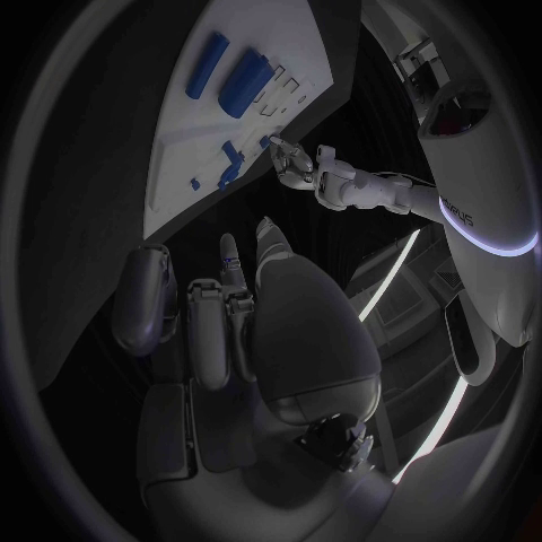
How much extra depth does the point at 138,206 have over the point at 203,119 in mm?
It's 29 mm deeper.
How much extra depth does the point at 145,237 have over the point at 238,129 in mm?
It's 40 mm deeper.
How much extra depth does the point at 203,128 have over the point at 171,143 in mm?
It's 34 mm deeper.
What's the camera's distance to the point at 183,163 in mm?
About 157 mm from the camera.
